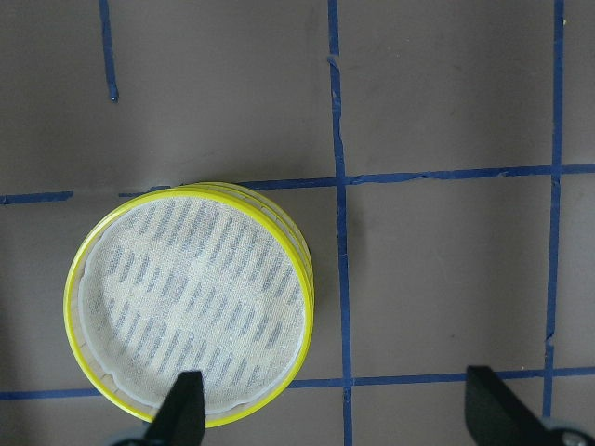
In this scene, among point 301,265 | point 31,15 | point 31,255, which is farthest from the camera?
point 31,255

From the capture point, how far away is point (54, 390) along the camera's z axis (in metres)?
0.52

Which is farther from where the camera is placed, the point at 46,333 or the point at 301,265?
the point at 46,333

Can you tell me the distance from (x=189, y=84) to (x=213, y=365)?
0.29 meters

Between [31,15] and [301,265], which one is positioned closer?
[301,265]

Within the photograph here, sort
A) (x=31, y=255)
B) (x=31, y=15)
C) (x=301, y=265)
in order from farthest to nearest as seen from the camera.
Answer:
(x=31, y=255), (x=31, y=15), (x=301, y=265)

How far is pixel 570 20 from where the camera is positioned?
44.5 centimetres

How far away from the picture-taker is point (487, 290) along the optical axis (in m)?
0.49

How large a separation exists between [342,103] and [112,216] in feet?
0.84

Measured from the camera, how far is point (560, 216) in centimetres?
47.6

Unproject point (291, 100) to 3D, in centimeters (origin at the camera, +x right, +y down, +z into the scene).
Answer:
(-1.2, -12.8, 46.2)

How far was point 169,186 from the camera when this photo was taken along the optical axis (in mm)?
479

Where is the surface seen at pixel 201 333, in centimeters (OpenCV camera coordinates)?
(-9.8, 10.9, 41.4)

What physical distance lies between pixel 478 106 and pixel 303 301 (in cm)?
27.9

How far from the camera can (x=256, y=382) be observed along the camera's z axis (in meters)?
0.40

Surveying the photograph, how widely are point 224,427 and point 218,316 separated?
0.644 ft

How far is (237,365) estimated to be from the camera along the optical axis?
41.1 centimetres

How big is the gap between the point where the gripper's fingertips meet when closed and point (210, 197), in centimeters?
22.8

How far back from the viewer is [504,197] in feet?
1.56

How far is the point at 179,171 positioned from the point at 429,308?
323mm

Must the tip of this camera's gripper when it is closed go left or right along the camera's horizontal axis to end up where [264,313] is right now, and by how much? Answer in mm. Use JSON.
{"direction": "left", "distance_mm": 47}

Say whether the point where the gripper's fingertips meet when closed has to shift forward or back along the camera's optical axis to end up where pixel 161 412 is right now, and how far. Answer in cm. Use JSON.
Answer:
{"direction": "back", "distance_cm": 4.1}

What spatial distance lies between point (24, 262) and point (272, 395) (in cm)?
33.4

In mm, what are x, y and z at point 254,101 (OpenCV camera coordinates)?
(-53, -128, 463)

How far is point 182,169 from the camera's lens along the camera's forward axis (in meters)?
0.47

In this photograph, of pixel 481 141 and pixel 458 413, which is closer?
pixel 481 141

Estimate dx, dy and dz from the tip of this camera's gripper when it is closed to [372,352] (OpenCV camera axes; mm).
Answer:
(71, 96, 345)
